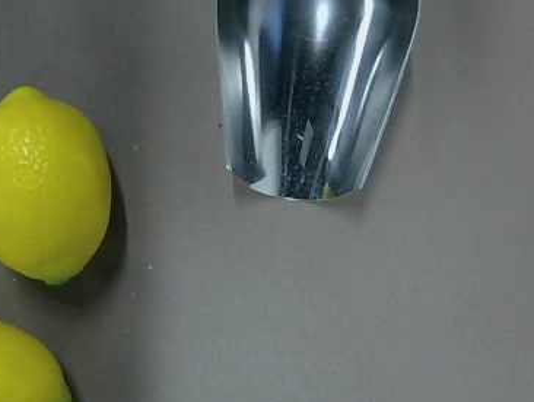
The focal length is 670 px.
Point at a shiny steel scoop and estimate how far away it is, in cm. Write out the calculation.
Position in the image: (321, 48)
Endpoints: (216, 7), (419, 7)
Apparent size = 419 - 216 = 203 px
Physical size: about 9.8 cm
Distance = focal length * physical size / apparent size = 670 * 9.8 / 203 = 32.3 cm
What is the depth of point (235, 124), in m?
0.348
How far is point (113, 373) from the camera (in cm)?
36.4
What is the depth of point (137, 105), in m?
0.360
